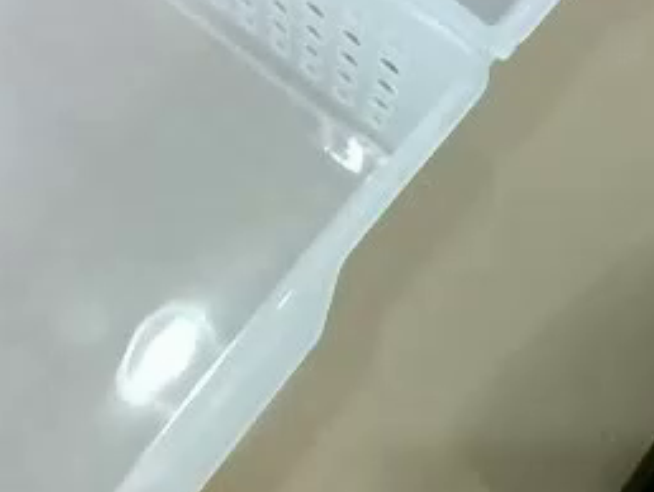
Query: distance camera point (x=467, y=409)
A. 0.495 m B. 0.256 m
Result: B. 0.256 m
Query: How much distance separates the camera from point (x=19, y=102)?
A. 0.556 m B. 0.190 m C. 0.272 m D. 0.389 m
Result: C. 0.272 m
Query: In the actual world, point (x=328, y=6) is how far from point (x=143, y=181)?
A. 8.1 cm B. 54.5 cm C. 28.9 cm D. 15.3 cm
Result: A. 8.1 cm
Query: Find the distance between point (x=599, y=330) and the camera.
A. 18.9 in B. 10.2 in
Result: B. 10.2 in
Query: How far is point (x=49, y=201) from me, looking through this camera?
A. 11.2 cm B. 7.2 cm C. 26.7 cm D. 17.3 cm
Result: C. 26.7 cm
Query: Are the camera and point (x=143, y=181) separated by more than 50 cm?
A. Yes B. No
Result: B. No
